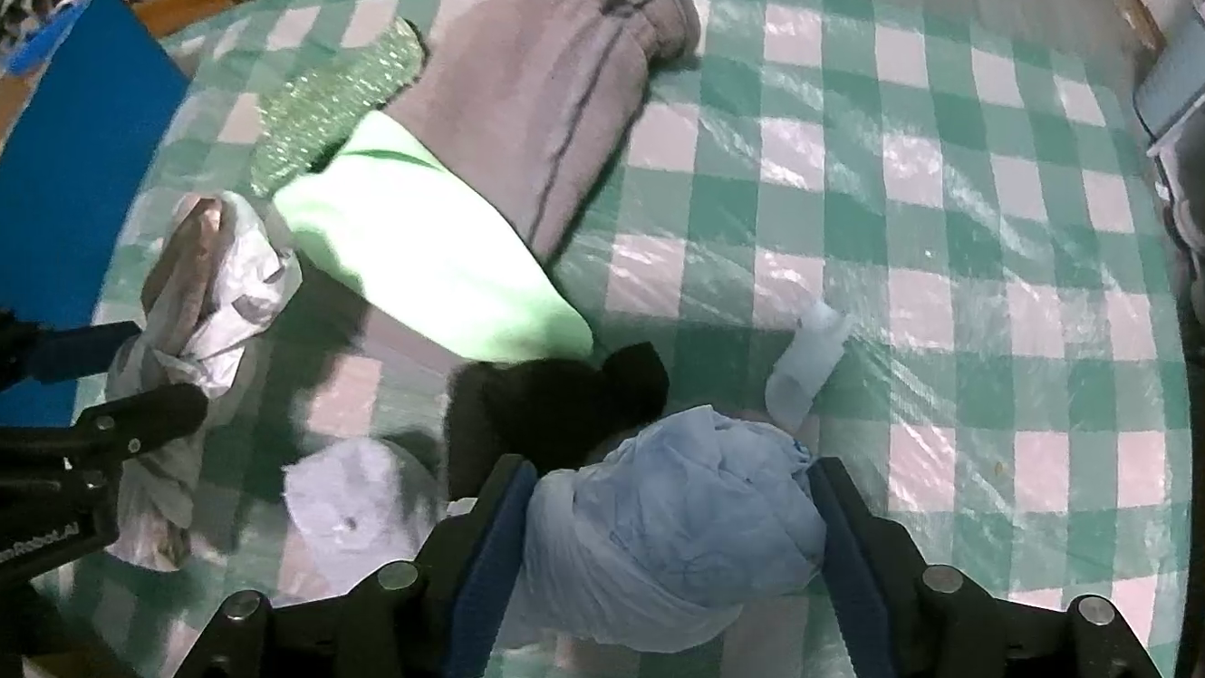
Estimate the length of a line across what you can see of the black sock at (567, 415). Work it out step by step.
Physical size ≈ 7.5 cm
Edge pixels: (445, 434), (666, 400)
Apparent size = √((666 - 445)² + (434 - 400)²) = 224 px
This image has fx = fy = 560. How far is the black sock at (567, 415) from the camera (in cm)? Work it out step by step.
Depth = focal length · physical size / apparent size = 560 · 7.5 / 224 = 18.8 cm
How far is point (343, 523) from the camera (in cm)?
14.2
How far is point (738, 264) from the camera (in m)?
0.231
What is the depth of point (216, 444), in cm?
18.5
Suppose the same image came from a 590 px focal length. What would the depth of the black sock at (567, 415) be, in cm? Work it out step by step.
Depth = focal length · physical size / apparent size = 590 · 7.5 / 224 = 19.8 cm
